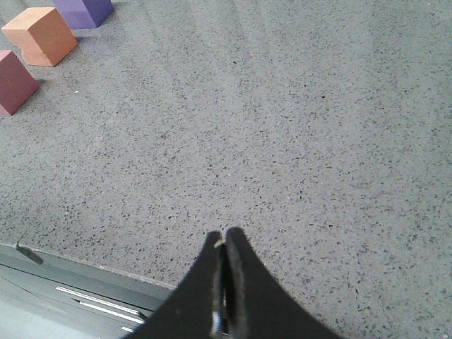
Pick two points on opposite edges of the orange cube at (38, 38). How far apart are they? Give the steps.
Real size ~ 7.5 cm
Edges: (22, 51), (63, 20)
Apparent size = sqrt((63 - 22)**2 + (51 - 20)**2) = 51 px
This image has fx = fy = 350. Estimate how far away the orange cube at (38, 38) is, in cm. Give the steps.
Depth = focal length * real size / apparent size = 350 * 7.5 / 51 = 51.5 cm
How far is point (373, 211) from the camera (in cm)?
26.0
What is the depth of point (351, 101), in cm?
33.8
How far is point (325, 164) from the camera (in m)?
0.297
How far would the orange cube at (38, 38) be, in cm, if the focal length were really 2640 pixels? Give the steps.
Depth = focal length * real size / apparent size = 2640 * 7.5 / 51 = 388.2 cm
